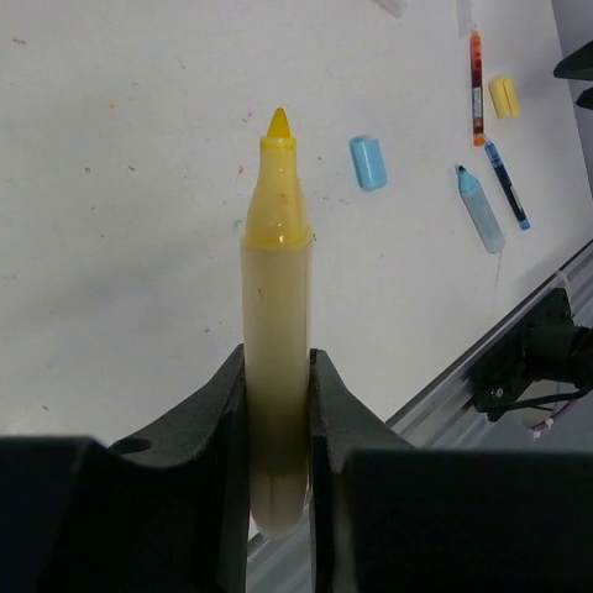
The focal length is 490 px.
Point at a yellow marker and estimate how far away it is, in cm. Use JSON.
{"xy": [277, 240], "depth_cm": 9.6}
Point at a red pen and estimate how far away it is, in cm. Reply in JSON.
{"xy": [475, 36], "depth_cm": 49.6}
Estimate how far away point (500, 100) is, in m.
0.512
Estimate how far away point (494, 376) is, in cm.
51.3
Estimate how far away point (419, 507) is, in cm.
3.2
